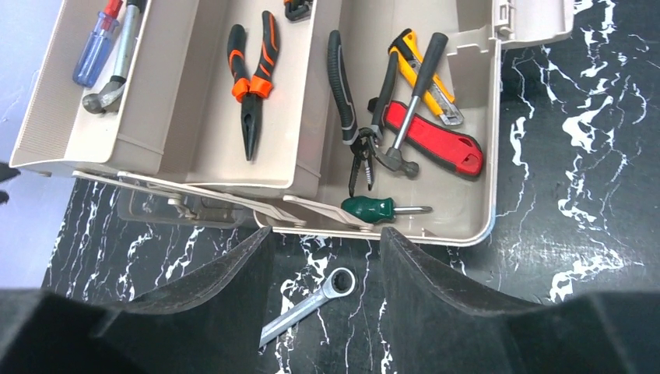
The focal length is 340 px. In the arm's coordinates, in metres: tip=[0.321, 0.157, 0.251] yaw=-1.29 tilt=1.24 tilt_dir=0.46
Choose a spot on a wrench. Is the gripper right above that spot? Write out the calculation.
Wrench: at (338, 286)
Where the gripper would land: (430, 272)
Offset right in the picture ≈ -0.105 m
Offset up in the picture ≈ -0.010 m
Picture right, in the arm's axes = (cos(yaw), sin(yaw)) = (cos(-1.29), sin(-1.29)) = (0.277, -0.961)
Picture up, in the arm's axes = (-sin(yaw), cos(yaw)) = (0.961, 0.277)
Move = offset right × picture right + offset up × picture up = -0.105 × (0.277, -0.961) + (-0.010) × (0.961, 0.277) = (-0.039, 0.098) m
New position = tip + move = (0.321, 0.157) + (-0.039, 0.098) = (0.282, 0.255) m
Distance to move = √((-0.039)² + 0.098²) = 0.105 m
Lined up (within 0.02 m)? 0.105 ≥ 0.02, so no
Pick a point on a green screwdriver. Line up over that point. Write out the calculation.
Green screwdriver: at (374, 210)
Where the gripper would land: (430, 272)
Offset right in the picture ≈ -0.047 m
Offset up in the picture ≈ 0.065 m
Picture right, in the arm's axes = (cos(yaw), sin(yaw)) = (cos(-1.29), sin(-1.29)) = (0.277, -0.961)
Picture up, in the arm's axes = (-sin(yaw), cos(yaw)) = (0.961, 0.277)
Move = offset right × picture right + offset up × picture up = -0.047 × (0.277, -0.961) + 0.065 × (0.961, 0.277) = (0.049, 0.063) m
New position = tip + move = (0.321, 0.157) + (0.049, 0.063) = (0.370, 0.220) m
Distance to move = √(0.049² + 0.063²) = 0.080 m
Already lined up (within 0.02 m)? 0.080 ≥ 0.02, so no
